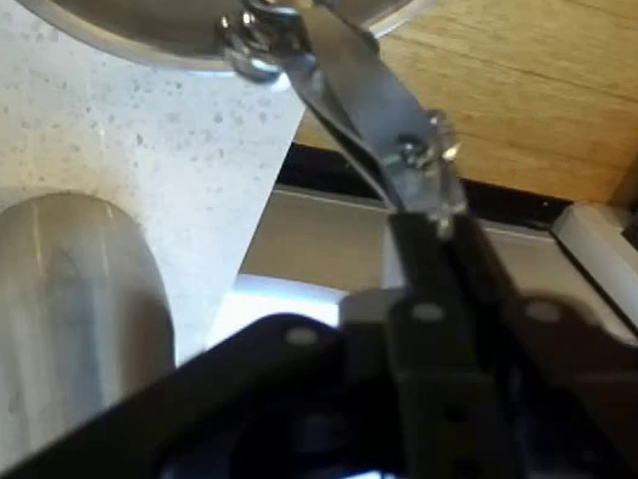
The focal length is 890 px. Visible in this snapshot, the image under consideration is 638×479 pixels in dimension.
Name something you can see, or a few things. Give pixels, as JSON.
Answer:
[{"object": "spoons", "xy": [363, 74]}]

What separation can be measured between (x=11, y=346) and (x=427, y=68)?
1258 mm

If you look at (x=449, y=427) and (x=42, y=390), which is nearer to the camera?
(x=449, y=427)

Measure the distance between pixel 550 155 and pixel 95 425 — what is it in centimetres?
166.7

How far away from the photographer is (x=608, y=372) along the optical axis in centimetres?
11.3

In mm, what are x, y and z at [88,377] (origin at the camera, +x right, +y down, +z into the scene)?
(-81, 48, 313)

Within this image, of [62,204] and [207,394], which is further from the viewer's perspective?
[62,204]

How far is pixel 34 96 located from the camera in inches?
13.63

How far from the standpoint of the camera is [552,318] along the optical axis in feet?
0.423

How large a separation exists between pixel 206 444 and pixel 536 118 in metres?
1.602

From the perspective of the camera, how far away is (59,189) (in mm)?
375

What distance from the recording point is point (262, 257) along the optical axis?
1409 millimetres

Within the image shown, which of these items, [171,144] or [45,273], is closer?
[45,273]

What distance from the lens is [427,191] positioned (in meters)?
0.165

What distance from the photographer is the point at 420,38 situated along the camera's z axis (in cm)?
146.0

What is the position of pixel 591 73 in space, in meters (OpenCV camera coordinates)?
(0.481, -0.296, 1.602)

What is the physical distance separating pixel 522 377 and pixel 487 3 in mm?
1418

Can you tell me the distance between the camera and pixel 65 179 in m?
0.373
